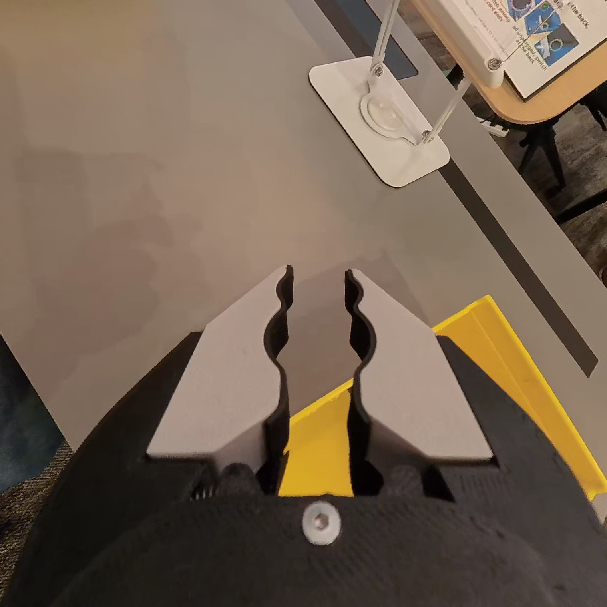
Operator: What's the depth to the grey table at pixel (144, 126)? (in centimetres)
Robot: 37.2 cm
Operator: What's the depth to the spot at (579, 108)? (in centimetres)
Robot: 229.5 cm
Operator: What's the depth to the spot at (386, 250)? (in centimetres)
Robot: 42.6 cm
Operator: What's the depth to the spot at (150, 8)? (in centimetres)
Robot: 42.7 cm
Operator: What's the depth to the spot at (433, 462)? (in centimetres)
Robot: 6.1 cm
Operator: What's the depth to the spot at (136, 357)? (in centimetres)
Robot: 29.9 cm
